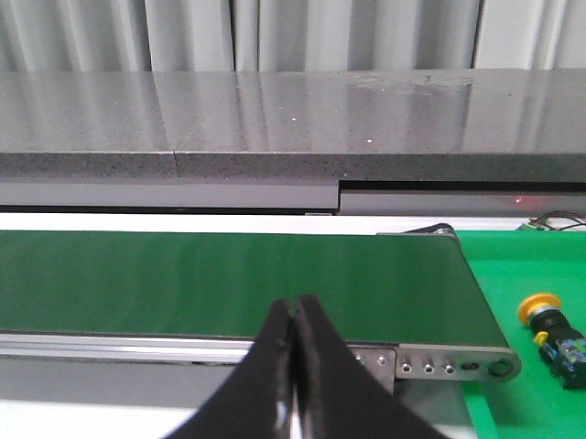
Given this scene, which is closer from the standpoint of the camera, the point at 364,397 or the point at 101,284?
the point at 364,397

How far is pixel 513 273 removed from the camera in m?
0.483

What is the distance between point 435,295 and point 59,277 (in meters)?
0.317

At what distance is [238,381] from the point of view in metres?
0.077

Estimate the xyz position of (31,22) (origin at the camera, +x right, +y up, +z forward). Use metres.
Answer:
(-0.672, 0.477, 1.146)

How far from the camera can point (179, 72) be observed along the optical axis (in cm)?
111.4

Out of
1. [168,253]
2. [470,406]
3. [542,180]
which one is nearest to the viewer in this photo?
[470,406]

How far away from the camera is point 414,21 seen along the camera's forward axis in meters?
1.011

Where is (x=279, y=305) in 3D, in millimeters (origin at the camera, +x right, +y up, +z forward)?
(-4, -23, 110)

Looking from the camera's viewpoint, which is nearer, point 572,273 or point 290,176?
point 572,273

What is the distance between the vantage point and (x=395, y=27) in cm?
103.3

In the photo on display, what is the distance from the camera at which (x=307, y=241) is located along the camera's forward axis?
42.7 centimetres

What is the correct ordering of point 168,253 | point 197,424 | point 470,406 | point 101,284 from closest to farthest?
1. point 197,424
2. point 470,406
3. point 101,284
4. point 168,253

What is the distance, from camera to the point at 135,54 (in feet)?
3.768

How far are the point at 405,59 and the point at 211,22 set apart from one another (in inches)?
18.44

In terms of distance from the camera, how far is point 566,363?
342 mm

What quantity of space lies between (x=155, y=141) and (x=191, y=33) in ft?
1.918

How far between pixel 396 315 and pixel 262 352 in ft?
0.858

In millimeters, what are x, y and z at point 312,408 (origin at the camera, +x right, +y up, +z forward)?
(3, -31, 70)

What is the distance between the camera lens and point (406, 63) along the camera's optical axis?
3.460ft

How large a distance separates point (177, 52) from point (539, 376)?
41.98 inches

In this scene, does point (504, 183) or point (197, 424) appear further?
point (504, 183)

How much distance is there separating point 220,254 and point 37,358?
0.160 metres
